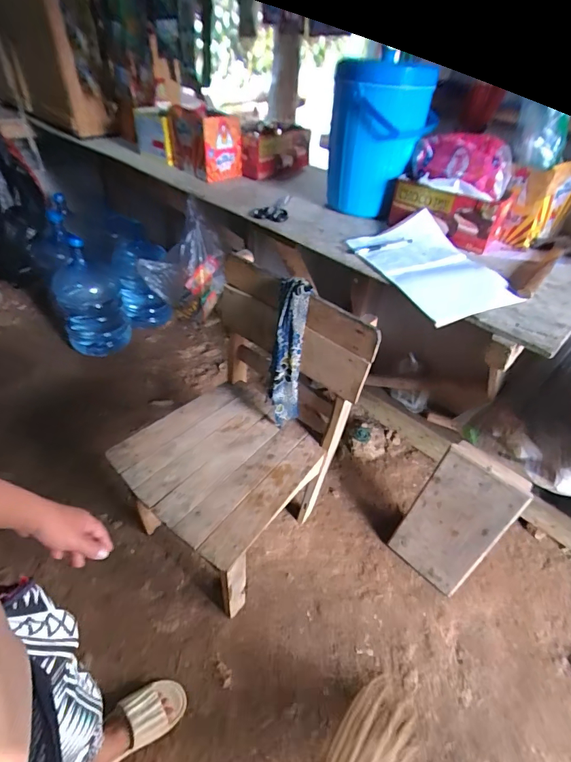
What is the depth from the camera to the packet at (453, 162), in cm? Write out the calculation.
Edges: (414, 151), (511, 173)
True size across the view ≈ 21.4 cm
Size in the image = √((511 - 414)² + (173 - 151)²) = 99 px
Focal length ≈ 390 px
Distance from the camera = focal length × true size / size in the image = 390 × 21.4 / 99 = 84.3 cm
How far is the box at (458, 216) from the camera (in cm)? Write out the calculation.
Edges: (390, 207), (502, 227)
True size across the view ≈ 25.6 cm
Size in the image = √((502 - 390)² + (227 - 207)²) = 114 px
Distance from the camera = focal length × true size / size in the image = 390 × 25.6 / 114 = 87.6 cm
